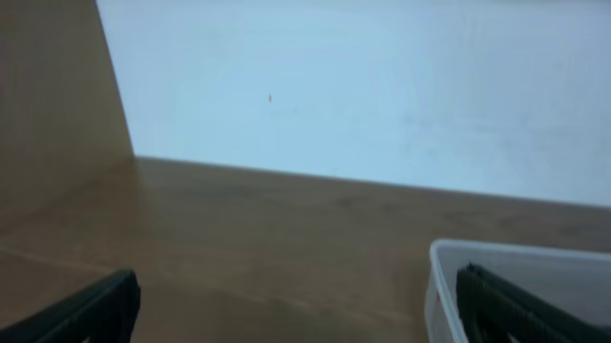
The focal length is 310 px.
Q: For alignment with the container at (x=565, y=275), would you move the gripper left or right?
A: right
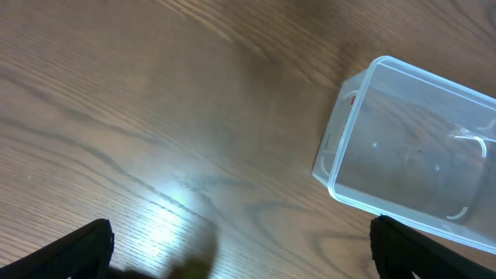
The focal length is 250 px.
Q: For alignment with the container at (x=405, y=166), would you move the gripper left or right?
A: right
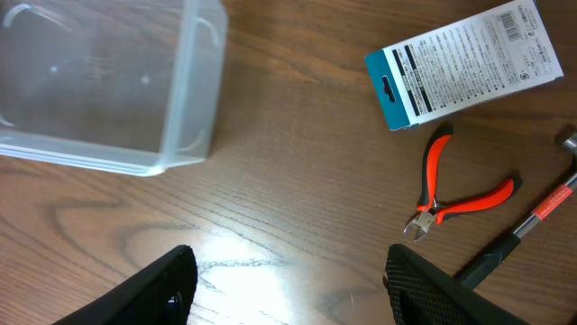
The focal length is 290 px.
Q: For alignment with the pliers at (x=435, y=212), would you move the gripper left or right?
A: right
